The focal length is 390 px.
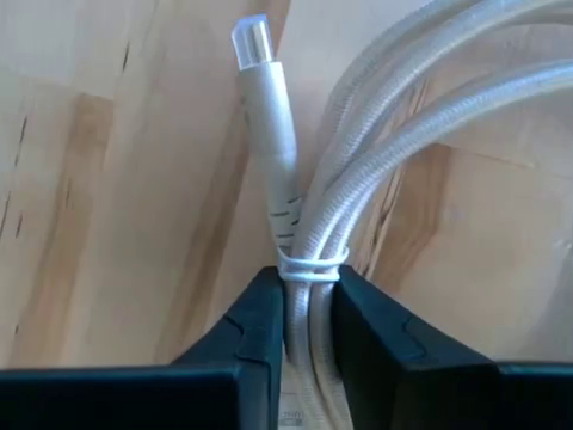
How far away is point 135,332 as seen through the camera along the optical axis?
0.115 m

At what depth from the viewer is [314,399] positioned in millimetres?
94

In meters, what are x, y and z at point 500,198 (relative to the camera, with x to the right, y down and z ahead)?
(0.053, -0.004, 0.097)

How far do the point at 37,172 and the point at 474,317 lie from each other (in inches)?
5.16

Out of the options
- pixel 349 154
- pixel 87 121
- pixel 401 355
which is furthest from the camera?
pixel 87 121

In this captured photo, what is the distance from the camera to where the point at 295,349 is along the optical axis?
3.53 inches

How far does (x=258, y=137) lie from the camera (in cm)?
9.3

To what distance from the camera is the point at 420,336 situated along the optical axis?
6.8cm

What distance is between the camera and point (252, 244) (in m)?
0.108

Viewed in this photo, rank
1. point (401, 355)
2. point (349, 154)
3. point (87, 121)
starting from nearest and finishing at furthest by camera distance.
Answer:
1. point (401, 355)
2. point (349, 154)
3. point (87, 121)

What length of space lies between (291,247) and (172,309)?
0.147ft

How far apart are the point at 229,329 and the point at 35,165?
8.5 centimetres

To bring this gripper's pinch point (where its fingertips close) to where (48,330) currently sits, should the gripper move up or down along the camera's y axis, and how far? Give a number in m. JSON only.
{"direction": "down", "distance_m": 0.018}

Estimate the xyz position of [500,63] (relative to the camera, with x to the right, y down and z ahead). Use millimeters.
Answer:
(52, -37, 96)

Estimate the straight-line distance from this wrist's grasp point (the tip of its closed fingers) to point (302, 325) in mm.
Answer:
22

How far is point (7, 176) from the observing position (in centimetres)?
11.3

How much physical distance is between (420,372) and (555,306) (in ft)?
0.230

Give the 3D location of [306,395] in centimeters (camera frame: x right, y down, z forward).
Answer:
(0.5, 4.4, 9.5)

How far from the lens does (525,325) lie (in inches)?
4.12

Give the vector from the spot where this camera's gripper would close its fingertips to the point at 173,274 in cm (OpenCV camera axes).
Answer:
(-4.0, -0.1, 0.2)

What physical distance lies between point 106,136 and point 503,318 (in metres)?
0.120

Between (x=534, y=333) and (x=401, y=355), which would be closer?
(x=401, y=355)

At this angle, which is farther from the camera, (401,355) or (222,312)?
(222,312)

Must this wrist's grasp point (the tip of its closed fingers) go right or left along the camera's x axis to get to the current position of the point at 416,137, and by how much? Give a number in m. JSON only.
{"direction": "right", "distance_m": 0.021}

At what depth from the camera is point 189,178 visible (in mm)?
108

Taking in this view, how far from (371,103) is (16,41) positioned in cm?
10.3
